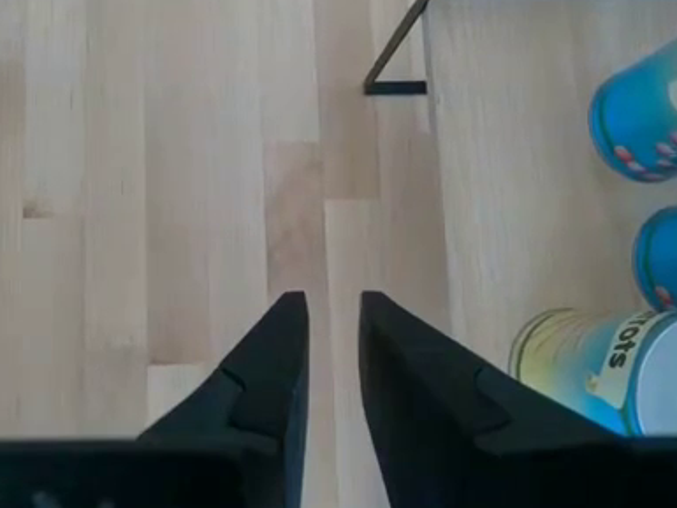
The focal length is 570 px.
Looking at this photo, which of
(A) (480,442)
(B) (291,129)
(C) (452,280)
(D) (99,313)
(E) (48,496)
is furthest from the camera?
(B) (291,129)

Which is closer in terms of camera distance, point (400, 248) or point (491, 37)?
point (491, 37)

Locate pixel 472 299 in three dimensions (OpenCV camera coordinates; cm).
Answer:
(7.1, 2.4, 31.9)

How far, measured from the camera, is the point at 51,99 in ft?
1.405

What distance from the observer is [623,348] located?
242 millimetres

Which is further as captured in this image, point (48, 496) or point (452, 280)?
point (452, 280)

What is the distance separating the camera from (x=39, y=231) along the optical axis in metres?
0.418

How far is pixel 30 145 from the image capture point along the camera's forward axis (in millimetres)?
422

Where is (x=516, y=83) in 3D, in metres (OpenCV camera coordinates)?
(0.100, -0.098, 0.335)

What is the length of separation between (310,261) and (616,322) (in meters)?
0.239

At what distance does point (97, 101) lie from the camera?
0.435 metres

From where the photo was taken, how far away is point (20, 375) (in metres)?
0.406

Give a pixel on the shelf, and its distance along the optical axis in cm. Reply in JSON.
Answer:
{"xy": [486, 143], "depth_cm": 32.9}

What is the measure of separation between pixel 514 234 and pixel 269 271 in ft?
0.634

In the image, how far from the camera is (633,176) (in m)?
0.337

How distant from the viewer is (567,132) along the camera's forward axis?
33.8 cm

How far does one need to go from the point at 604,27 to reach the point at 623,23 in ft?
0.040

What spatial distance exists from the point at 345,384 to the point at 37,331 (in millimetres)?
237
